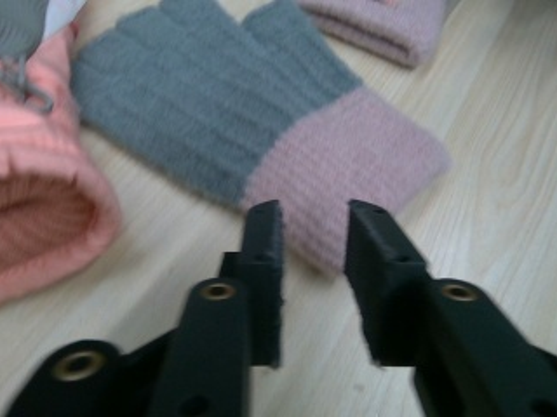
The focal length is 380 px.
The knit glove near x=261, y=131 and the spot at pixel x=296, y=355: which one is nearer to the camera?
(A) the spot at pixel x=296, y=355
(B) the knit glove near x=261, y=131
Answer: (A) the spot at pixel x=296, y=355
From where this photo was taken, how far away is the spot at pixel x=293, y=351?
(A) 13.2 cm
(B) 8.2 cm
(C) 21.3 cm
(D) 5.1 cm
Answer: (A) 13.2 cm
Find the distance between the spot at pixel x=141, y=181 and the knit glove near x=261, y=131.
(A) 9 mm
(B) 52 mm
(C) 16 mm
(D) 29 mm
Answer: (B) 52 mm
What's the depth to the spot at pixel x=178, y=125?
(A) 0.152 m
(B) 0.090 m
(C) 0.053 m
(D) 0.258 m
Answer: (A) 0.152 m
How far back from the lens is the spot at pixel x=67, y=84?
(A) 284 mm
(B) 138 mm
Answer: (B) 138 mm
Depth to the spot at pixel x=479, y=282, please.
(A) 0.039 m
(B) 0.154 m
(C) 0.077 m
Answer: (B) 0.154 m
